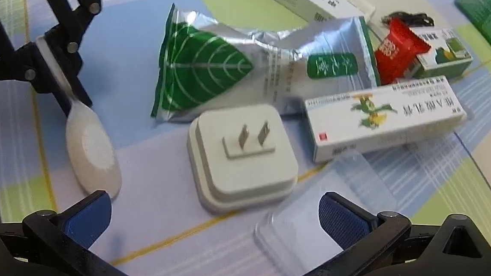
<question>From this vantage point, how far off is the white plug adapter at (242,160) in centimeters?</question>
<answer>18.6</answer>
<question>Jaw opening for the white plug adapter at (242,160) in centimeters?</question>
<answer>6.3</answer>
